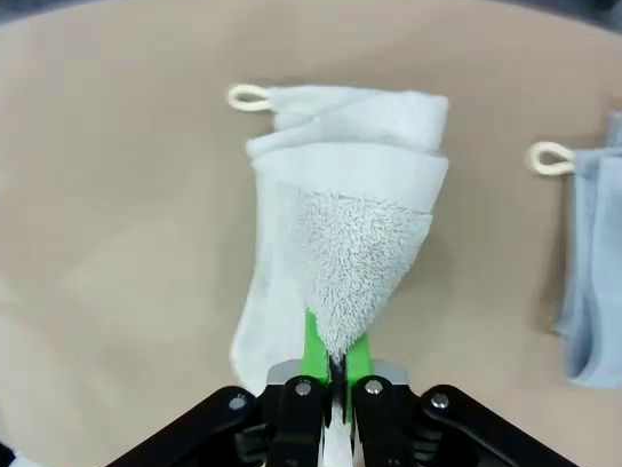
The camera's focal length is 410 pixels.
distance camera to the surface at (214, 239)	0.31 m
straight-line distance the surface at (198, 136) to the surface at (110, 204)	0.10 m
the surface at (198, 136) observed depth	0.29 m
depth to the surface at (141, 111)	0.29 m
